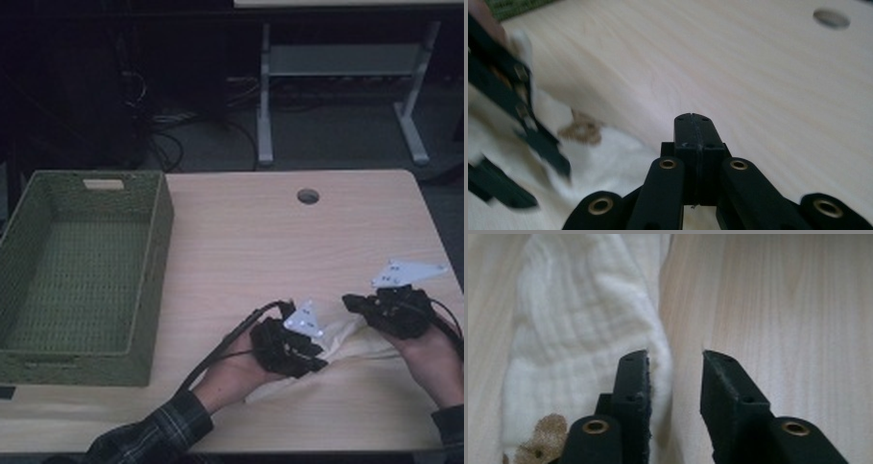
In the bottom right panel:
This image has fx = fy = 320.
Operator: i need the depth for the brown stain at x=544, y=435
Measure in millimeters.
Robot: approx. 92 millimeters
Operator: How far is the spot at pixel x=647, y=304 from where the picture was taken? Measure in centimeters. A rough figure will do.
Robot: approx. 12 centimeters
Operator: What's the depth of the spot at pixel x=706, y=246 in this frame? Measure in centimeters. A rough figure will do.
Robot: approx. 19 centimeters
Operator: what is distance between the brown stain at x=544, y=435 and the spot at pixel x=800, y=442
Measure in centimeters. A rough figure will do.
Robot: approx. 7 centimeters
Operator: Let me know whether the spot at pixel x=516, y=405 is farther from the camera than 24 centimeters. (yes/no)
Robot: no
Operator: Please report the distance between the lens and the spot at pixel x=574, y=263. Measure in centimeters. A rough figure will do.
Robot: approx. 14 centimeters
